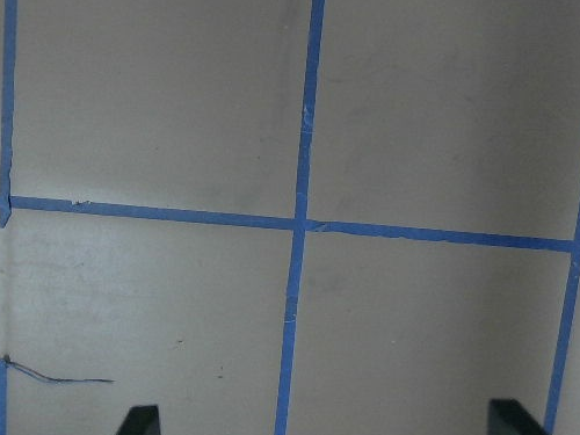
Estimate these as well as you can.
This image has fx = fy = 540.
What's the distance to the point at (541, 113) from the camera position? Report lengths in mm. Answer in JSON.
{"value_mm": 446}
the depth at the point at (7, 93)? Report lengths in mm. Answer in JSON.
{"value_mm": 433}
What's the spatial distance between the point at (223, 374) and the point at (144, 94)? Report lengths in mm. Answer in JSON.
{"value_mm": 246}
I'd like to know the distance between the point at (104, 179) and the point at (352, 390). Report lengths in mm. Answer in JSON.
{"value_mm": 279}
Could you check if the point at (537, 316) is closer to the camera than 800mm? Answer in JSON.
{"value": true}
